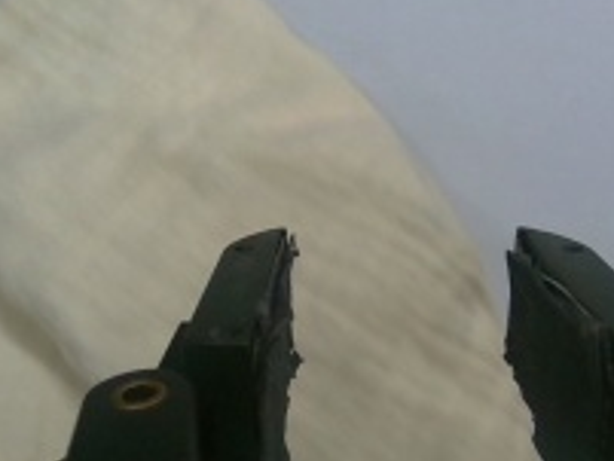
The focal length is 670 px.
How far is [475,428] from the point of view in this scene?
0.604ft

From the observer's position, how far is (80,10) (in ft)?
0.877

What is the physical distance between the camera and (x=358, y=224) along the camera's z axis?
21.8 centimetres

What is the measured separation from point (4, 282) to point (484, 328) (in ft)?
0.479

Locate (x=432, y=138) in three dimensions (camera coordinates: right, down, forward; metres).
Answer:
(0.045, -0.033, 0.237)

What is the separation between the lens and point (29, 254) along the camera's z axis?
0.689 ft

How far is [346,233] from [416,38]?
0.317ft

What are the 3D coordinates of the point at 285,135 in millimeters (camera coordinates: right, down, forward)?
(-7, -33, 237)

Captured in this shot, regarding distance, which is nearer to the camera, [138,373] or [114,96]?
[138,373]

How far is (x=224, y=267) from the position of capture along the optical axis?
92 millimetres

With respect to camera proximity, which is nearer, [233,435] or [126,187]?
[233,435]

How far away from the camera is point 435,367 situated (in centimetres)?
19.3

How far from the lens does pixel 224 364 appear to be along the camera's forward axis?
0.239ft

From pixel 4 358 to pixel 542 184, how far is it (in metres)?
0.180

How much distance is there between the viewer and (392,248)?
213 mm

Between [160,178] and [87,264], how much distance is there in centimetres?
3.8

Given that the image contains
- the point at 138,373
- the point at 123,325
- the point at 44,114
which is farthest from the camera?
the point at 44,114
